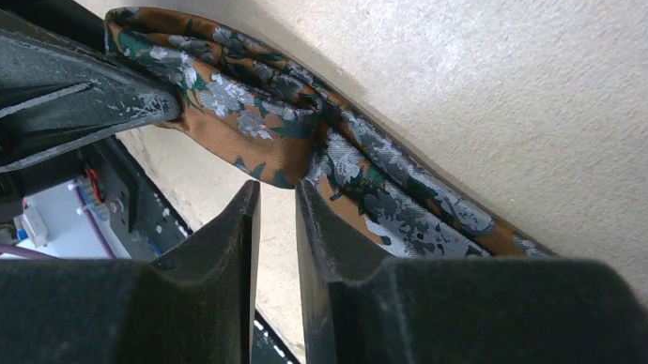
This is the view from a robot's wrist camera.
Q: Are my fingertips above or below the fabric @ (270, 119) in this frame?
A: Below.
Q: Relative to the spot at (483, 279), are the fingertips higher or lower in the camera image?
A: Higher.
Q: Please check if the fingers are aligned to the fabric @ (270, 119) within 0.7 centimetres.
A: No.
